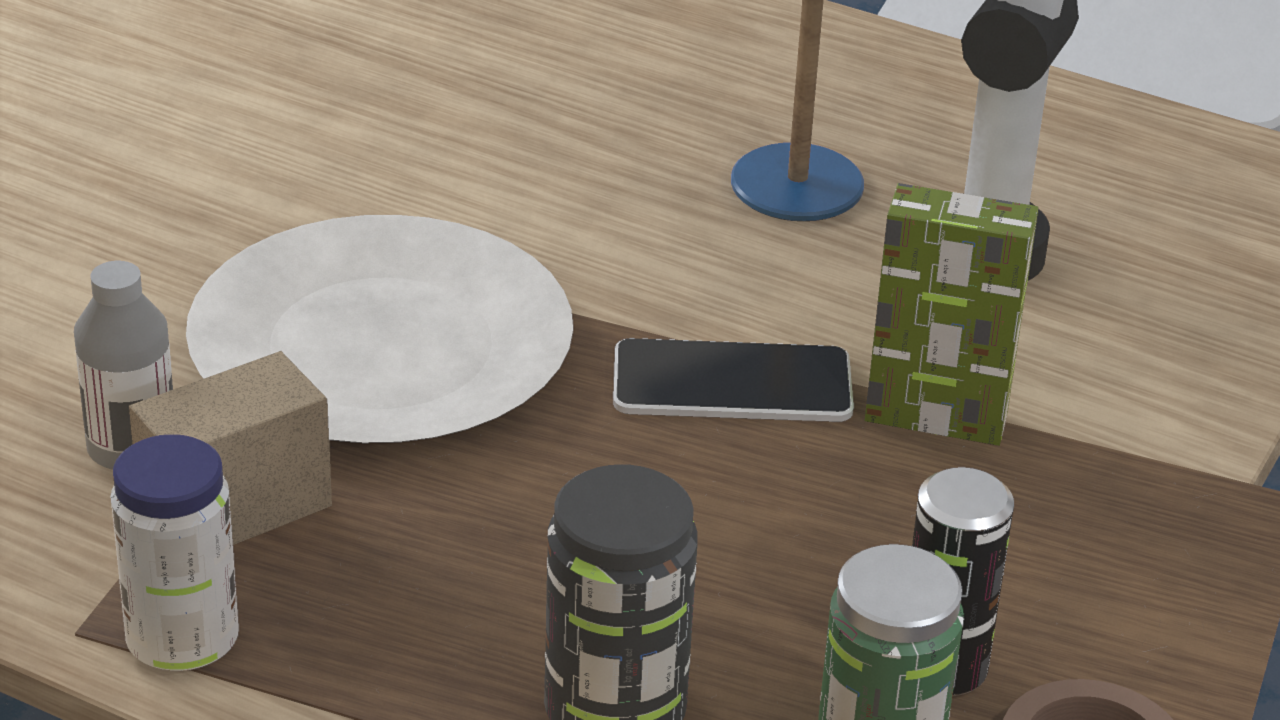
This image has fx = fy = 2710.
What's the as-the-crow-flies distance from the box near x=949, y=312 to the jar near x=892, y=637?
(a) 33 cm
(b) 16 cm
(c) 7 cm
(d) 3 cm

(a)

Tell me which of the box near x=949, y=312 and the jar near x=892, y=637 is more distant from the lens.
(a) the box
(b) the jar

(a)

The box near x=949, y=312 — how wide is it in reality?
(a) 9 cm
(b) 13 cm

(a)

